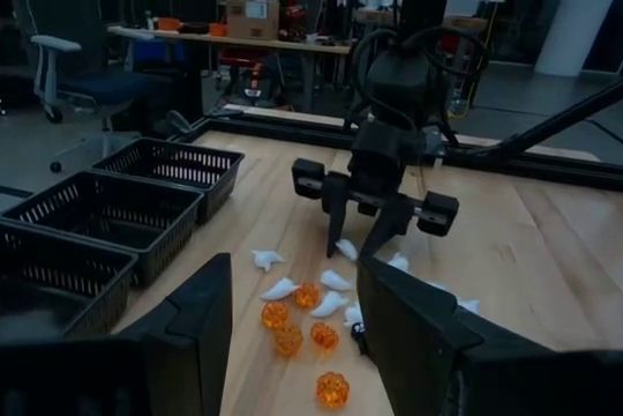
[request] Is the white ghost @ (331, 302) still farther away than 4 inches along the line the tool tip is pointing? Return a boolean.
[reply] True
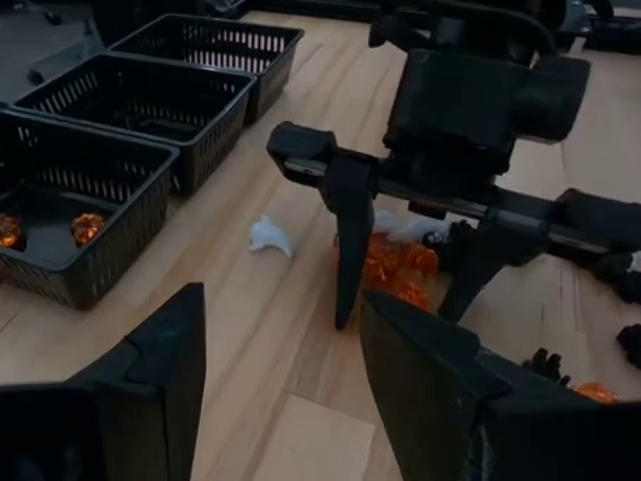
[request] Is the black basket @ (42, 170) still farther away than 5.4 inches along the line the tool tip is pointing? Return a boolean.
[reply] True
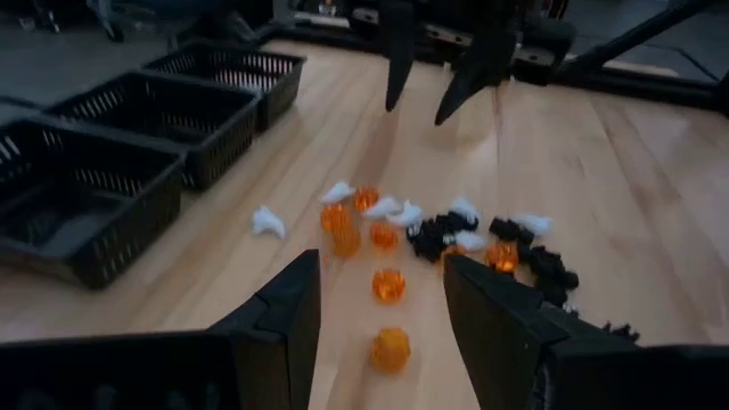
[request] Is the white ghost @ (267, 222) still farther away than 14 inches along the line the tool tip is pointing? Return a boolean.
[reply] False
